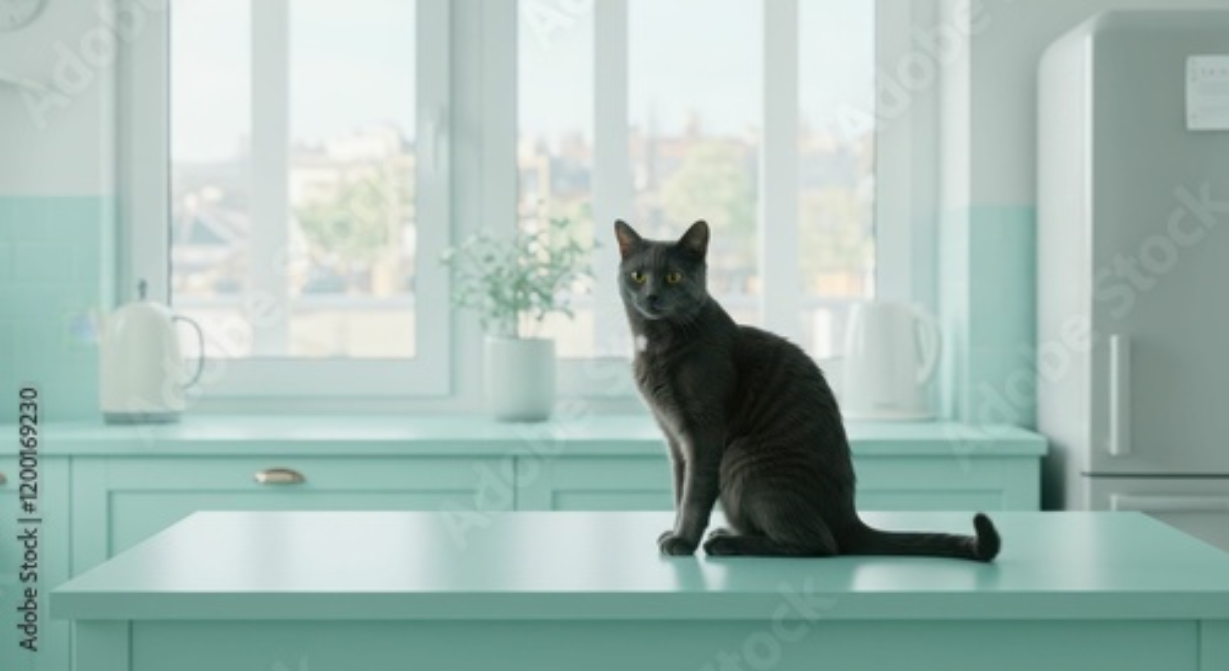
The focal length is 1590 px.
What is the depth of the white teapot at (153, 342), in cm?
342.6
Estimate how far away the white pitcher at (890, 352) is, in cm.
351.8
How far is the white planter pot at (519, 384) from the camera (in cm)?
345.3
